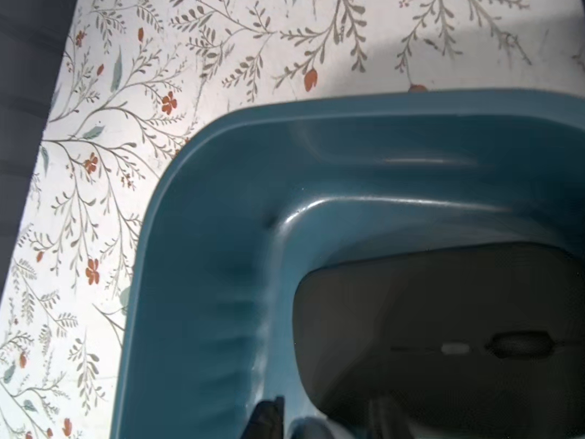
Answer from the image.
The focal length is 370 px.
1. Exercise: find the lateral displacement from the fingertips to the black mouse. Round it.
Taken left-right from the claw, the black mouse is located 5 cm to the right.
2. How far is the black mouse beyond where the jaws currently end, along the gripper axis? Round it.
Projected onto the approach axis, the distance from the fingertips to the black mouse comes to 2 cm.
